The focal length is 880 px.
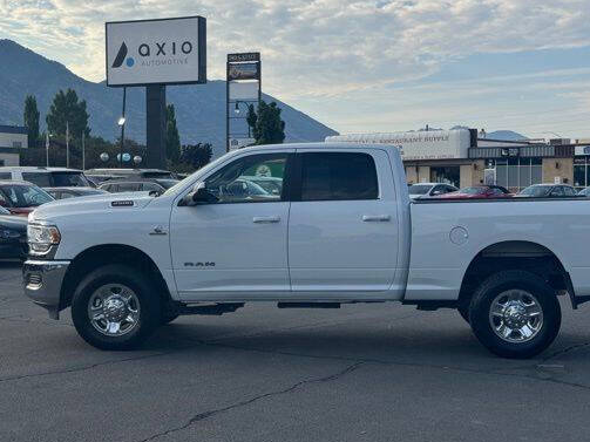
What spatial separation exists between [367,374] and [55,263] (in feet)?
10.7

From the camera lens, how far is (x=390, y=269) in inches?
326

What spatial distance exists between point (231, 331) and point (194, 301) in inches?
53.2

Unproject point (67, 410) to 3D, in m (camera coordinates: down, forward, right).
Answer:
(1.38, 6.40, -1.65)

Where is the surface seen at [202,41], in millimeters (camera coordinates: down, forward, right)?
(-9093, 44334, -4694)

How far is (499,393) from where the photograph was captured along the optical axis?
6902mm

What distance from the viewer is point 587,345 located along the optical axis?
8929mm

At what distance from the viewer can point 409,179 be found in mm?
78347

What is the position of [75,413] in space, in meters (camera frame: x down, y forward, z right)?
(1.38, 6.33, -1.57)

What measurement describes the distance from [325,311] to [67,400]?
16.6ft

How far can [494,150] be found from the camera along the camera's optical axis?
72700 millimetres

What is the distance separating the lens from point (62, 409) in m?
6.43

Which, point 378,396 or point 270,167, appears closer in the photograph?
point 378,396

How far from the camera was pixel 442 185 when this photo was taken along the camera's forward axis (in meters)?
37.5

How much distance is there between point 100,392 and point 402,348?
3.18m

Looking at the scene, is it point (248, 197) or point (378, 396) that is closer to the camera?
point (378, 396)

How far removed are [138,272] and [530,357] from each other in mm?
3846

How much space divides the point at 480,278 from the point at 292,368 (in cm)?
214

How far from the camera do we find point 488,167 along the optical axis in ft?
241

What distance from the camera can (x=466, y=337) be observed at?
30.9 feet

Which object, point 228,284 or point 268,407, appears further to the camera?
point 228,284
